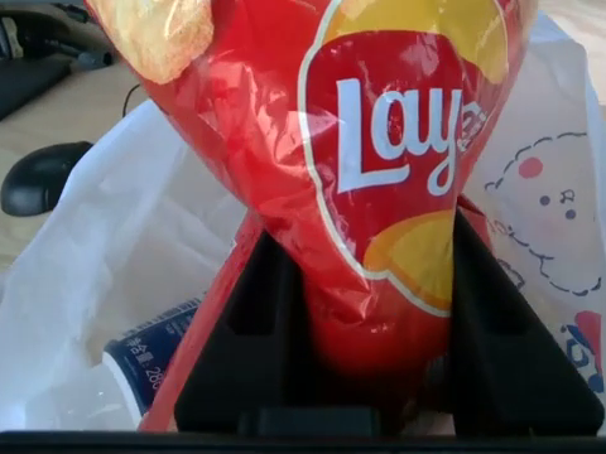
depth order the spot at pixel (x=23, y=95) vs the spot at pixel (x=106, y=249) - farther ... The spot at pixel (x=23, y=95)
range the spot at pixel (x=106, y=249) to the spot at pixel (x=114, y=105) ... 32 cm
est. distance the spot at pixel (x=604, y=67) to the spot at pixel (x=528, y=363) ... 44 cm
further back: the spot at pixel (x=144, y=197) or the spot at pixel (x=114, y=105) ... The spot at pixel (x=114, y=105)
